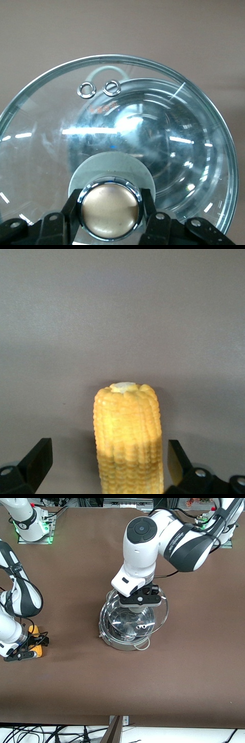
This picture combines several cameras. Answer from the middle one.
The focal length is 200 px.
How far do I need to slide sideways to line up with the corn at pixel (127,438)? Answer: right: 1.2cm
